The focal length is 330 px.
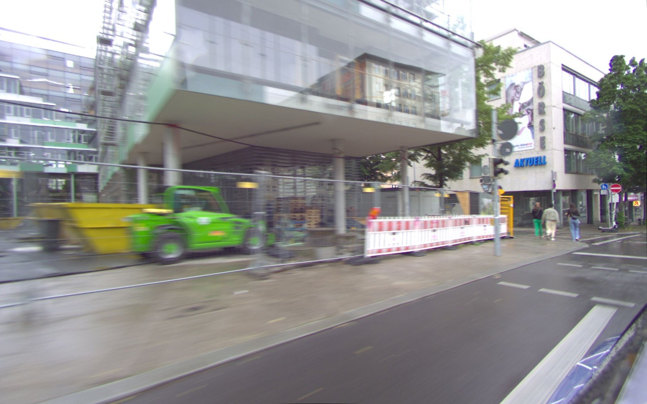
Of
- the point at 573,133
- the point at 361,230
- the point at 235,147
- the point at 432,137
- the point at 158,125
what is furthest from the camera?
the point at 573,133

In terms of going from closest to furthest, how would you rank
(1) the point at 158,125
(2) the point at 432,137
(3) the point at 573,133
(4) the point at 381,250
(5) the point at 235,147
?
(4) the point at 381,250
(1) the point at 158,125
(2) the point at 432,137
(5) the point at 235,147
(3) the point at 573,133

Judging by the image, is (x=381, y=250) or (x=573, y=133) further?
(x=573, y=133)

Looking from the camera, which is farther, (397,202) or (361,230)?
(397,202)

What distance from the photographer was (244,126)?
494 inches

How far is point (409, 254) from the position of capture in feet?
31.6

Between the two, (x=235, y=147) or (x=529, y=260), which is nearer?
(x=529, y=260)

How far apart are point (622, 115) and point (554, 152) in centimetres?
509

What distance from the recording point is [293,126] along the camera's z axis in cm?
1261

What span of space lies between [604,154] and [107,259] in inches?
1209

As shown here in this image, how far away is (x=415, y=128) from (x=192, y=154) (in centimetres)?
1259

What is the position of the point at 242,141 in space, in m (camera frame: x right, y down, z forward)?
(-3.59, -2.56, 15.60)

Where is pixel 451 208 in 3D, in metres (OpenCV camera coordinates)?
(10.31, 0.78, 25.99)

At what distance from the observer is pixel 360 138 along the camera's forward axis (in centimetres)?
1596

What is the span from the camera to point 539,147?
82.9 feet

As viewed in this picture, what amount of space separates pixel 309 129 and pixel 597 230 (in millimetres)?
22419

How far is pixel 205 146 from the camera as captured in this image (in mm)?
16856

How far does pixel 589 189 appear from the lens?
2967 cm

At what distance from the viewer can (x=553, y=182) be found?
24563 millimetres

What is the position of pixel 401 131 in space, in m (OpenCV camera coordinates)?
(3.50, -2.76, 14.30)

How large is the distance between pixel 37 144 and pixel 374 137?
62.8 meters

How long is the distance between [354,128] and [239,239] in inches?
261

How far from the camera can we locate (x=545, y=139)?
2478 centimetres
